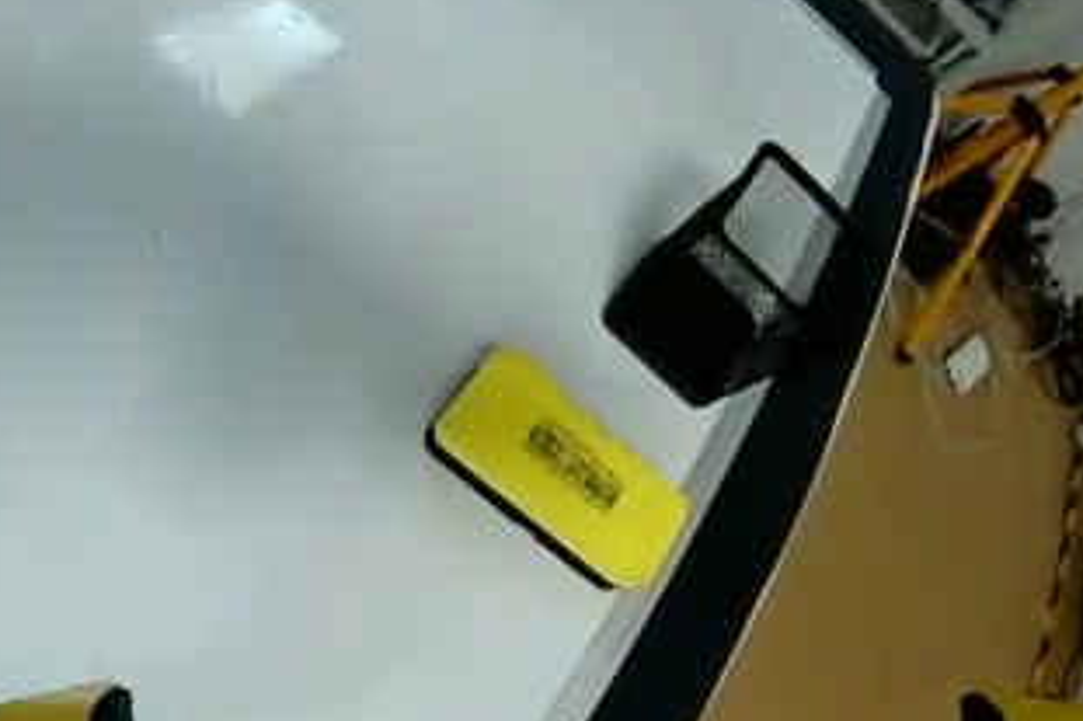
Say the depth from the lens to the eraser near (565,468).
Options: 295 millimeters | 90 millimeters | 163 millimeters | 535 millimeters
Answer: 295 millimeters
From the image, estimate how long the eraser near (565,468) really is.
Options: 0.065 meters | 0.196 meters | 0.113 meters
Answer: 0.113 meters
